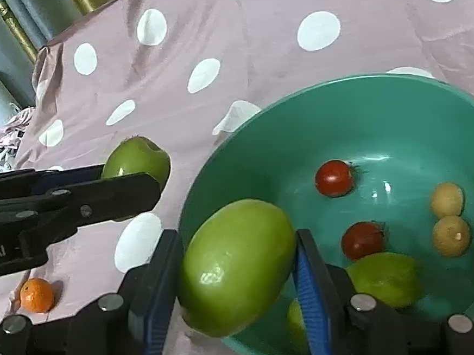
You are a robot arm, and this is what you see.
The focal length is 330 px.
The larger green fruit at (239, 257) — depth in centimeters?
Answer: 9.6
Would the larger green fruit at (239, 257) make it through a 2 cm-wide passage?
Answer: no
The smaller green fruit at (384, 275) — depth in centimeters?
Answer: 17.0
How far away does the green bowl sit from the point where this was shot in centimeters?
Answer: 23.2
